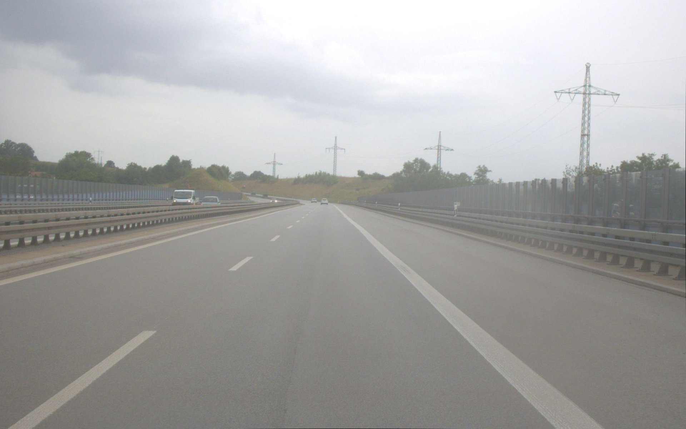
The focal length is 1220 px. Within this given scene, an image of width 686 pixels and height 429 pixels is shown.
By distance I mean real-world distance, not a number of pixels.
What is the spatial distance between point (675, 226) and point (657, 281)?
6.55m

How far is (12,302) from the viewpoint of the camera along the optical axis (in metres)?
16.7

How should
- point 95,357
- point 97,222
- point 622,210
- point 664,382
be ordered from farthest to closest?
point 97,222 > point 622,210 > point 95,357 > point 664,382

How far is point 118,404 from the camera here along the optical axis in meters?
8.83

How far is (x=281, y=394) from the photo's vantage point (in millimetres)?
9394

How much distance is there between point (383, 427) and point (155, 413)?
163cm

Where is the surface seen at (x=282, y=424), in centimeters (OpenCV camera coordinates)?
(-39, 142, 819)

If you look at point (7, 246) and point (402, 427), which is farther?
point (7, 246)

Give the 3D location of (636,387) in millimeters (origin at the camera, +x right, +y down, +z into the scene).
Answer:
(2389, 1421, 9897)

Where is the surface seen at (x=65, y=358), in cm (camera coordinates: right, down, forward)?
(-253, 135, 1125)

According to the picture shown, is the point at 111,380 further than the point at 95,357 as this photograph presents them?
No

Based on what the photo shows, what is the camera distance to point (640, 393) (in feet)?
31.1

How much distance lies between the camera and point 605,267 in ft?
86.3

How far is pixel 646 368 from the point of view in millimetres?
10900

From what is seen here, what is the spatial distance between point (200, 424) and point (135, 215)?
35.3m

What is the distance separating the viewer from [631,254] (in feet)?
90.6

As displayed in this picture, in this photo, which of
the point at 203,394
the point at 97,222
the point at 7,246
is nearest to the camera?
the point at 203,394

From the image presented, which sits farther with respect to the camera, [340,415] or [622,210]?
[622,210]

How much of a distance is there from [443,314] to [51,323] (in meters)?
4.92

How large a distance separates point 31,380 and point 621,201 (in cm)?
2614

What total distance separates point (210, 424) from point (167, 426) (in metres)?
0.28

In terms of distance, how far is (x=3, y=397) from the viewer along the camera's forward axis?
29.7 feet

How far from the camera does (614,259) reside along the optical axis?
28.8 m
